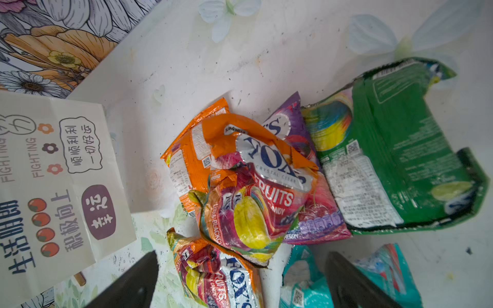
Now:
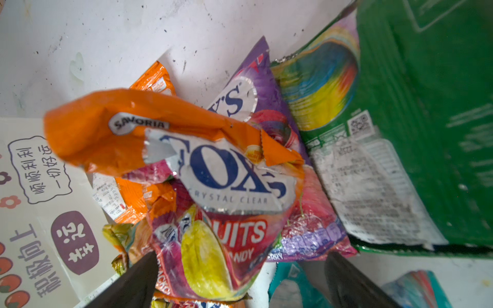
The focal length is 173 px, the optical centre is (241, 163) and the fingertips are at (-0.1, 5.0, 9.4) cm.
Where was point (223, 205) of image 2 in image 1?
[273, 177]
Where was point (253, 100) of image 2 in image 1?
[288, 128]
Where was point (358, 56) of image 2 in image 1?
[352, 110]
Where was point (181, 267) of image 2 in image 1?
[233, 224]
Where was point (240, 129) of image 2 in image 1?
[280, 143]
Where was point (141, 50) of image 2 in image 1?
[209, 89]
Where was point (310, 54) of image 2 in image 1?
[326, 105]
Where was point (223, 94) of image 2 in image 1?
[267, 123]
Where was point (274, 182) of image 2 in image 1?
[299, 174]
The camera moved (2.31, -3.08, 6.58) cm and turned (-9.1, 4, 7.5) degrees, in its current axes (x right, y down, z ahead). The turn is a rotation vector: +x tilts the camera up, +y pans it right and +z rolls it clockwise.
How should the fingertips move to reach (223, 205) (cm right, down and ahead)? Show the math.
In image 1: (273, 177)
Lens distortion: small
Without the rotation = (273, 177) rotated by (9.1, -4, -7.5) degrees = (260, 146)
Disparity in y = 146 - 205 = -59 px
Pixels from centre = 146 - 163 = -17 px
Depth = (focal length · move down - pixels from centre · move ahead) / disparity = (173 · (-3.08) - (-17) · 6.58) / (-59) = (-532.84 - (-111.86)) / (-59) = -420.98 / (-59) = 7.1 cm
Right of the camera = (x - centre x) · depth / focal length = (223 - 241) · 7.1 / 173 = -0.7 cm
Down from the camera = (y - centre y) · depth / focal length = (205 - 163) · 7.1 / 173 = 1.7 cm
Offset = (right, down, depth) - fingertips = (-0.7, 1.7, 7.1) - (-0.1, 5.0, 9.4) = (-0.6, -3.3, -2.3) cm
If I closed now, would that point be between the fingertips? no
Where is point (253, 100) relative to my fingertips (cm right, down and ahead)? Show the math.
In image 1: (288, 128)
Lens distortion: small, but non-square pixels can throw off triangulation
Depth ≈ 12.2 cm
Right of the camera ≈ 0.8 cm
Down from the camera ≈ -4.1 cm
Offset = (right, down, depth) - fingertips = (0.8, -4.1, 12.2) - (-0.1, 5.0, 9.4) = (0.9, -9.1, 2.8) cm
If I closed now, would that point be between the fingertips? no
